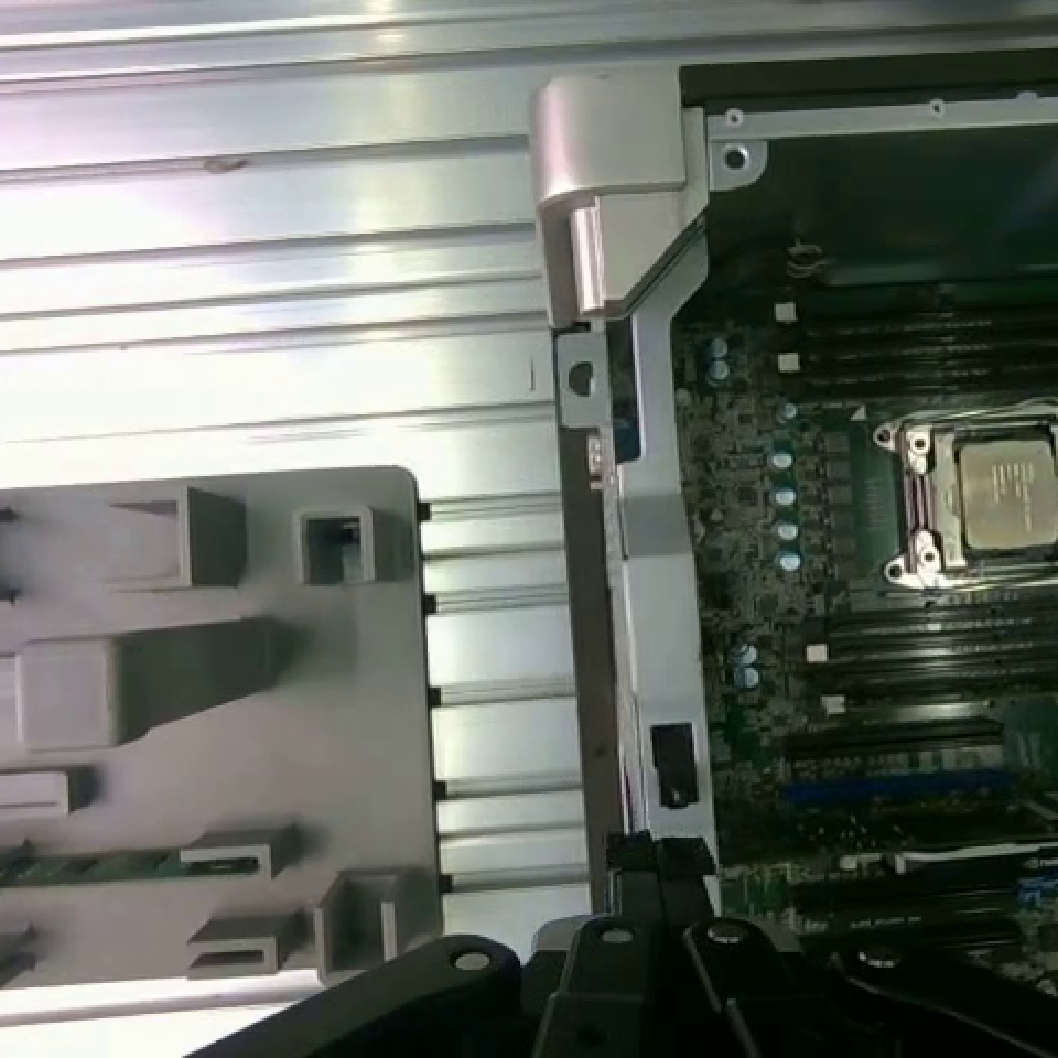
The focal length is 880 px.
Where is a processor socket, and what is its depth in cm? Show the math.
Pixel: (1003, 483)
Edges: (993, 409), (1007, 587)
Apparent span = √((1007 - 993)² + (587 - 409)²) = 179 px
Physical span ≈ 7.3 cm
Distance from the camera = focal length × physical span / apparent span = 880 × 7.3 / 179 = 35.9 cm
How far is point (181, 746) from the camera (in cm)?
36.2
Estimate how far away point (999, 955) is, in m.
0.353
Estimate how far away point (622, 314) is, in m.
0.222
